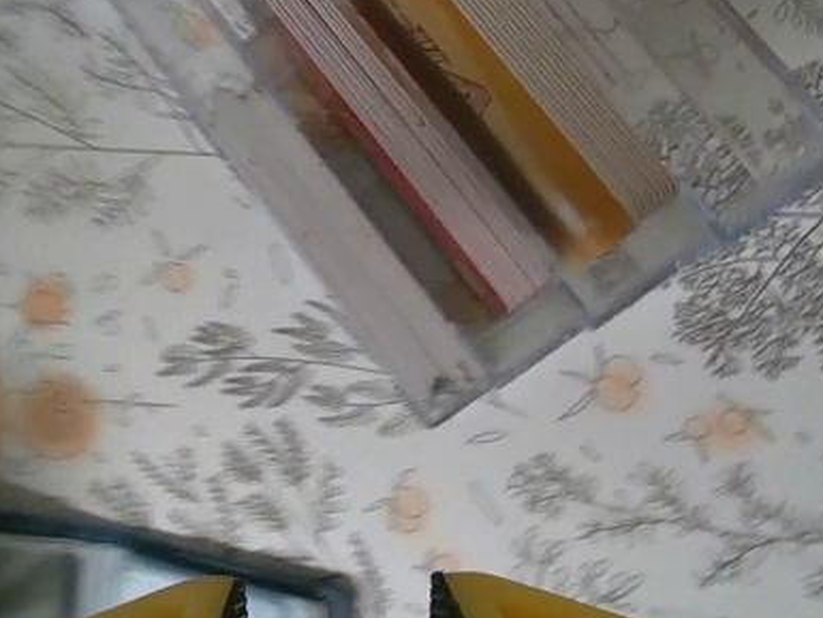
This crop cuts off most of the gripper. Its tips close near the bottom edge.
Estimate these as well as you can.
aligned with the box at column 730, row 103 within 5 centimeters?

Nope

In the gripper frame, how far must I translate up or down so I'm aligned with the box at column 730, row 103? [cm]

2.5 centimeters up

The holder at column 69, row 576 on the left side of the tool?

Yep

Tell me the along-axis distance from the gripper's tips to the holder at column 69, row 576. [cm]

13.6 centimeters

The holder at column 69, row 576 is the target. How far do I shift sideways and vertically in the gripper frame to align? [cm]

8.4 centimeters left and 12.4 centimeters down

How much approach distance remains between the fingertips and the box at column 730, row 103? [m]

0.146 meters

